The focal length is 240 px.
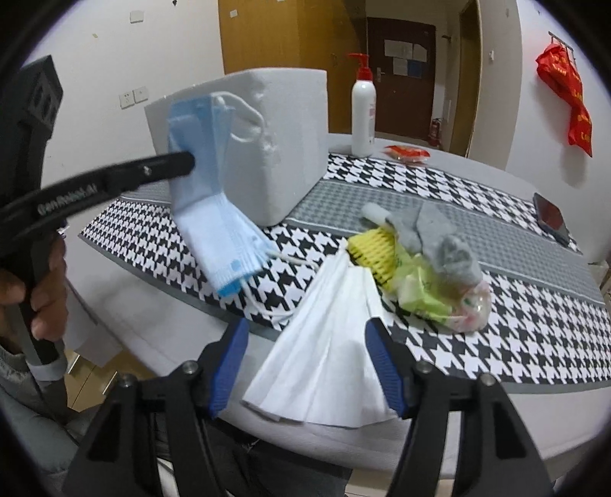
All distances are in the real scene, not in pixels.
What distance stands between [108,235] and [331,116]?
2.005m

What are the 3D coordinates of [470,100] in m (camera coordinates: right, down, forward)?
(1.756, -1.706, 1.580)

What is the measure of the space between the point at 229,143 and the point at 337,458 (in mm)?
253

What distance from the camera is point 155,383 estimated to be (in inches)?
2.58

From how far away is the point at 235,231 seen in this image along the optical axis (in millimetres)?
152

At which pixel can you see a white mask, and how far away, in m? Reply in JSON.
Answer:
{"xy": [325, 344], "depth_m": 0.146}

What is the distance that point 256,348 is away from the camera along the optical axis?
15.1cm

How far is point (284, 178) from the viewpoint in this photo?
0.226 m

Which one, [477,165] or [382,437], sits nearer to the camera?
[382,437]

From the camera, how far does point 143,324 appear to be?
0.537 feet

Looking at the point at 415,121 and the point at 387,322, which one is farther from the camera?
the point at 415,121

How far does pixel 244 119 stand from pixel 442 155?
455mm

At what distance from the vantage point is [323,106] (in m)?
0.264

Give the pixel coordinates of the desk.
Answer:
[535, 344]

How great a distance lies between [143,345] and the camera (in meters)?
0.150

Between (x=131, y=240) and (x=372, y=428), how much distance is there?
34.5cm

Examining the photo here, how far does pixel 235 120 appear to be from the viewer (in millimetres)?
170

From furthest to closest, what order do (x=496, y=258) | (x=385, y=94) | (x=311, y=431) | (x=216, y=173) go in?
(x=385, y=94) > (x=496, y=258) > (x=216, y=173) > (x=311, y=431)

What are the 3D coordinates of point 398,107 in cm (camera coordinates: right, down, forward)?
(144.0, -238.6, 287.8)
